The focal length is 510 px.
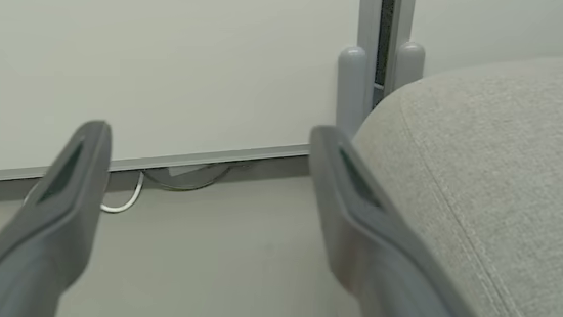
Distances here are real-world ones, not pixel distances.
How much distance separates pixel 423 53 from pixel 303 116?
7.58 inches

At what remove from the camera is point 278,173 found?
878 mm

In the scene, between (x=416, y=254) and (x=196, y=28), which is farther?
(x=196, y=28)

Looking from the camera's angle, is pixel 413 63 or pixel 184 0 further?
pixel 413 63

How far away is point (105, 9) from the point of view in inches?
24.74

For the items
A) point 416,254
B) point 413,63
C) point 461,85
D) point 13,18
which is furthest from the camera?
point 413,63

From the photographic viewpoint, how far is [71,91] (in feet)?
2.27

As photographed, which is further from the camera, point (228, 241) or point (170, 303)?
point (228, 241)

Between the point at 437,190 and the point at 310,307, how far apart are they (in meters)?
0.38

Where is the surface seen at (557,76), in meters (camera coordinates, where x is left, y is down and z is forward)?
(-0.208, -0.064, 0.403)

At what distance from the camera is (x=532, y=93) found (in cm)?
38.2

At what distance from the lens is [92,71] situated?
2.226ft

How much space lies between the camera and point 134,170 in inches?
31.12

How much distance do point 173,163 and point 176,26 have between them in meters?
0.23

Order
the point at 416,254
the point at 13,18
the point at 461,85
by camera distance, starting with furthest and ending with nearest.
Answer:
the point at 13,18 > the point at 461,85 > the point at 416,254

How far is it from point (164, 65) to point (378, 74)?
32.0 centimetres

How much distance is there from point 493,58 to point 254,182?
1.357ft

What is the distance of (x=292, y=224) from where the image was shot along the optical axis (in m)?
0.78

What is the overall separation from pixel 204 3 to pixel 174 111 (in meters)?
0.18

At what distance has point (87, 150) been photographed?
91 mm

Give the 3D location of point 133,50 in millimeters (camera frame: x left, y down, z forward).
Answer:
(207, -150, 669)

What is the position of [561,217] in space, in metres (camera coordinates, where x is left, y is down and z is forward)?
(-0.144, 0.030, 0.281)

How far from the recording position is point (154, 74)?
27.34 inches
